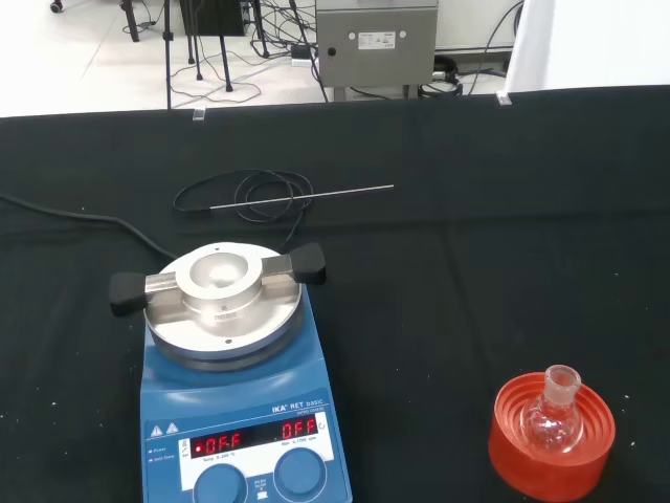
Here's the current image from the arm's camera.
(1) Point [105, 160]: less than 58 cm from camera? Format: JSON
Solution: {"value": false}
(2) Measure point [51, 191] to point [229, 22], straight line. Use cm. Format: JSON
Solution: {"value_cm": 241.8}
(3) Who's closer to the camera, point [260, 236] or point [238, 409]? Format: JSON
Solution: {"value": "point [238, 409]"}
